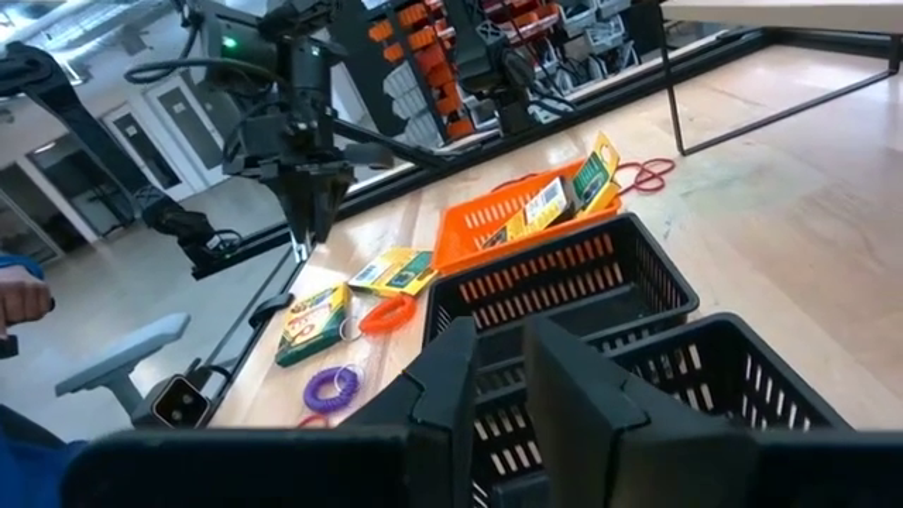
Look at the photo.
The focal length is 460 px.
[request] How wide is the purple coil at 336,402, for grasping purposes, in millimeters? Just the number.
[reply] 49
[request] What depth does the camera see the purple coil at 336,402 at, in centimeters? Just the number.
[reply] 36.1
